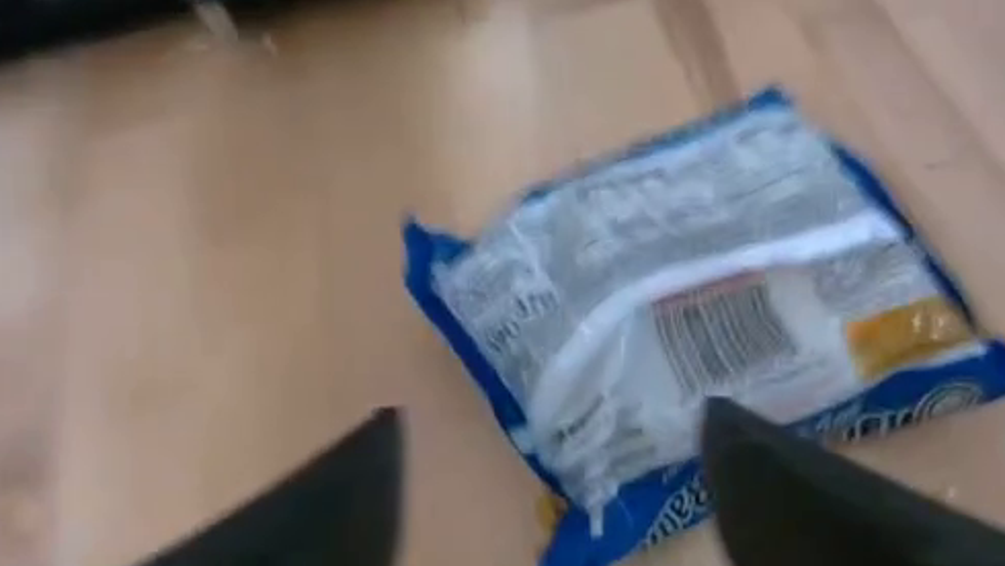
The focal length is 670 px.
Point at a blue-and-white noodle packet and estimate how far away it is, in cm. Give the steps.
Pixel: (712, 269)
Edge pixels: (493, 406), (904, 219)
Apparent size = sqrt((904 - 493)^2 + (406 - 219)^2) = 452 px
Actual size ≈ 11.2 cm
Depth = focal length * actual size / apparent size = 670 * 11.2 / 452 = 16.6 cm
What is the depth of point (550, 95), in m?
0.242
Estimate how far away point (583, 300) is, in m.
0.166
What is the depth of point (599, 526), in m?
0.157
